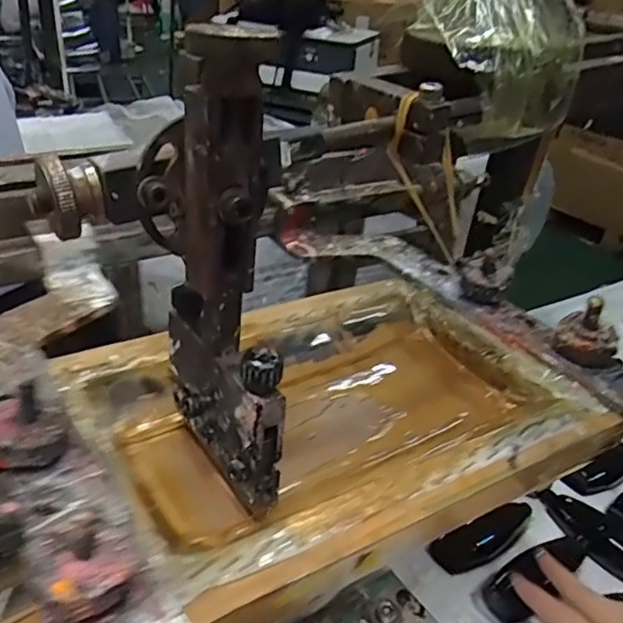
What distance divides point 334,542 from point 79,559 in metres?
0.090

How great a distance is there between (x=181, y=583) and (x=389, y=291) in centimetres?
24.0

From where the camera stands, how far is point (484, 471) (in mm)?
258

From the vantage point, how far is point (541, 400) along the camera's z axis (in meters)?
0.317

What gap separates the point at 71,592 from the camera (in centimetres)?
16.4

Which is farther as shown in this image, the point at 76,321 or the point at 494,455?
the point at 76,321

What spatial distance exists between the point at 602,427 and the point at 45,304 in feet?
0.954

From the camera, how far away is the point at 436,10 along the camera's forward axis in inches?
12.40

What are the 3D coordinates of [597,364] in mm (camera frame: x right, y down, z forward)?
(148, 28, 322)

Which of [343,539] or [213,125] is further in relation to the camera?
[343,539]

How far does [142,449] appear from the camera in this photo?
269 millimetres

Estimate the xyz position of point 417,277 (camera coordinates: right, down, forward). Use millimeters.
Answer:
(69, -22, 407)

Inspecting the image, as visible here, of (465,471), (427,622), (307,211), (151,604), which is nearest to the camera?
(151,604)

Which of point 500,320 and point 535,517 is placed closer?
point 500,320

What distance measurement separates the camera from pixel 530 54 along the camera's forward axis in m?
0.304

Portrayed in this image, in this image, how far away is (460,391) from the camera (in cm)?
34.4

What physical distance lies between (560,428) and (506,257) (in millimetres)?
468

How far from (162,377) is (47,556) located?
132 millimetres

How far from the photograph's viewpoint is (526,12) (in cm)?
30.8

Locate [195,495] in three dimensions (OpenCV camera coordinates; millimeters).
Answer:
(-51, 80, 258)

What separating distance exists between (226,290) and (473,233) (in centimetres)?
53.7

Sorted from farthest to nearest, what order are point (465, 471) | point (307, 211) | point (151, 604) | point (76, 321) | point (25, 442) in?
point (307, 211)
point (76, 321)
point (465, 471)
point (25, 442)
point (151, 604)

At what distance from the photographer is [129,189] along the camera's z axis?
0.211 m
